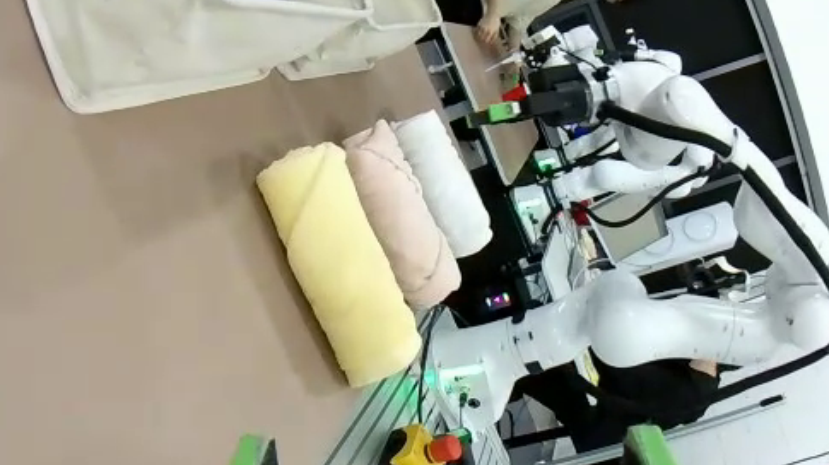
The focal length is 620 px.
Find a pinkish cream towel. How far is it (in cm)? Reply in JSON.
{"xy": [388, 192], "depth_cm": 66.6}
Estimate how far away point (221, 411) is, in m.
0.402
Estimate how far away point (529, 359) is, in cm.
104.8
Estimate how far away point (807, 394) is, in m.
2.984
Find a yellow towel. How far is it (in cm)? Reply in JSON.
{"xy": [335, 255], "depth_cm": 51.8}
